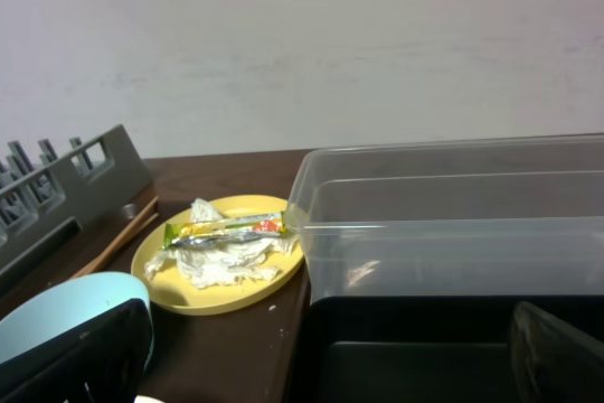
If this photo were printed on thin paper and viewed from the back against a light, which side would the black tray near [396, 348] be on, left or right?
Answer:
Left
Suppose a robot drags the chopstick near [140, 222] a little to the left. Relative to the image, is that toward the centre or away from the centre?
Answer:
Away from the centre
